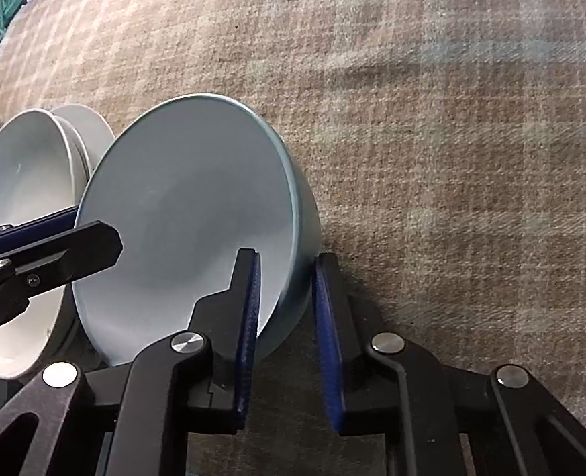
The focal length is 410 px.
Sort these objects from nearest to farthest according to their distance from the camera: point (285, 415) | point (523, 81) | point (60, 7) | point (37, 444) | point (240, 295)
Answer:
point (37, 444), point (240, 295), point (523, 81), point (285, 415), point (60, 7)

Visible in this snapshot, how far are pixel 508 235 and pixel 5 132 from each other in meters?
0.32

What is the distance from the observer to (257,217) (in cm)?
15.4

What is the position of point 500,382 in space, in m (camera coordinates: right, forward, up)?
(0.040, 0.071, -0.030)

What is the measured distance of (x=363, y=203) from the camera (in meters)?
0.18

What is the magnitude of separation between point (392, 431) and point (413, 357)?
1.6 cm

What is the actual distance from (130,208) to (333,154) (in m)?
0.10

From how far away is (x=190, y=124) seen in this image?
0.512 ft

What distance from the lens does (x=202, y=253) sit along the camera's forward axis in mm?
170

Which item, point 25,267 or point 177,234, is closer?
point 25,267

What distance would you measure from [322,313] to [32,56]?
0.44 metres

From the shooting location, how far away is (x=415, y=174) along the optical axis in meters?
0.17

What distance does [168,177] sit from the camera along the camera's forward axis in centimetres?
17.2

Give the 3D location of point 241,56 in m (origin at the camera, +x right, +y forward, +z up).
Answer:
(-0.029, 0.218, 0.103)

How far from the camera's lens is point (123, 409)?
0.06m

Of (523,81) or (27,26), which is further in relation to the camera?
(27,26)

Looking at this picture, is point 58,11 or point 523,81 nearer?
point 523,81

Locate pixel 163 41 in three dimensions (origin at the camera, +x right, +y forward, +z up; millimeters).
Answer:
(-90, 252, 133)

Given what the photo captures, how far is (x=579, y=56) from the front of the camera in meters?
0.14

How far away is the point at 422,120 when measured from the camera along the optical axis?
17.1cm

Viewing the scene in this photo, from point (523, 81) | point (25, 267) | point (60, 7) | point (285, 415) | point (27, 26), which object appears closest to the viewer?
point (25, 267)

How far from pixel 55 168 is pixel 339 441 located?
0.790ft

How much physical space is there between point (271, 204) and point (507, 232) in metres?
0.10
